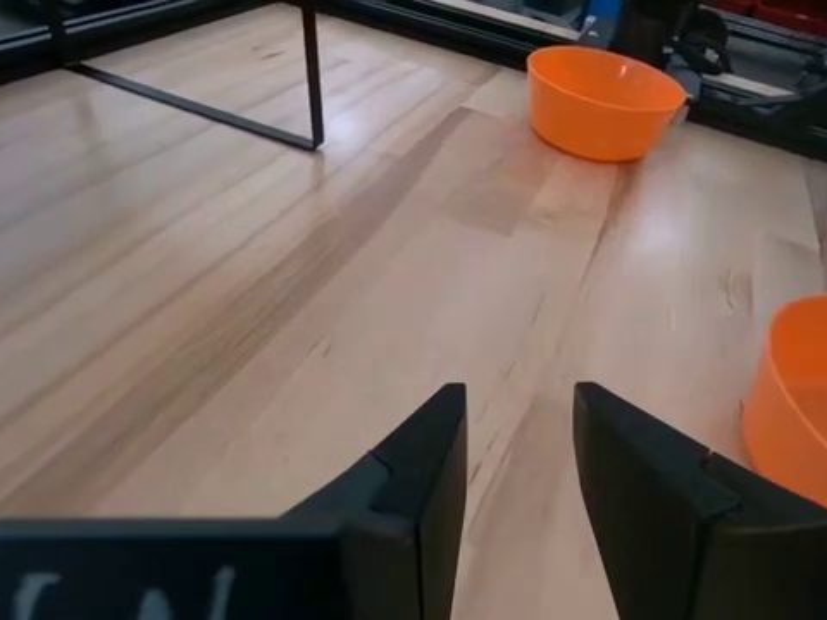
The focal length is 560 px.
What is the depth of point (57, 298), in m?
0.235
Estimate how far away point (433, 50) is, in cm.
53.6
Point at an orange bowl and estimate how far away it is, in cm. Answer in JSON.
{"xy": [600, 111], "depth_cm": 37.8}
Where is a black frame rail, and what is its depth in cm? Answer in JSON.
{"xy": [164, 97], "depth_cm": 38.1}
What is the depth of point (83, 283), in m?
0.244
